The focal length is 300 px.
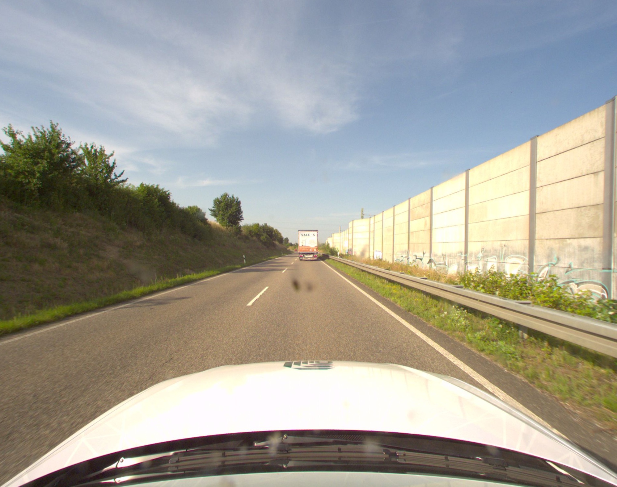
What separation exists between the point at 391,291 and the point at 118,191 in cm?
1988

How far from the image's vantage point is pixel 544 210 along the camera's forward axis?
1150 centimetres

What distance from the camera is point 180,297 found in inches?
388

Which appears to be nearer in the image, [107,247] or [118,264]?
[118,264]

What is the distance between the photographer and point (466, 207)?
17.1m

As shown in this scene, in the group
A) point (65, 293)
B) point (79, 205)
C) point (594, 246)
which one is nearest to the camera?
point (594, 246)

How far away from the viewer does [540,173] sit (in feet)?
38.7

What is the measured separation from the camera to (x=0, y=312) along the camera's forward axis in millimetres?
7864

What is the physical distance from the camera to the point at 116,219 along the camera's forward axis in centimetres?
2088

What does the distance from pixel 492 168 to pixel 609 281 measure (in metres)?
7.61

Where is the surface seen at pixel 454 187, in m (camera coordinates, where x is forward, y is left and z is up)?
(18.73, -9.01, 3.38)

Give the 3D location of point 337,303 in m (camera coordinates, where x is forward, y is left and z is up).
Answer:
(8.47, -0.82, -1.69)

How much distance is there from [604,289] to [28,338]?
47.3ft

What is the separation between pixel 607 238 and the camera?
29.6ft

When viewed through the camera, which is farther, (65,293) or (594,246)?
(65,293)

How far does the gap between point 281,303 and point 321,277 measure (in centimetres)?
845

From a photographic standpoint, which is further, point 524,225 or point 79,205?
point 79,205

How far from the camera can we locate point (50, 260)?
12.0 meters

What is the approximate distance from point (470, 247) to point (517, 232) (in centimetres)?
374

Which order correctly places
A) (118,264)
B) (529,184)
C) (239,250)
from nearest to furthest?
(529,184), (118,264), (239,250)

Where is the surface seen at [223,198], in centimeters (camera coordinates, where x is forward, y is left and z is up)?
(5580, 1594, 820)

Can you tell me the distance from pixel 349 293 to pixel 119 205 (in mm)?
19912

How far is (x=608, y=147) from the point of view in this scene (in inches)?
360
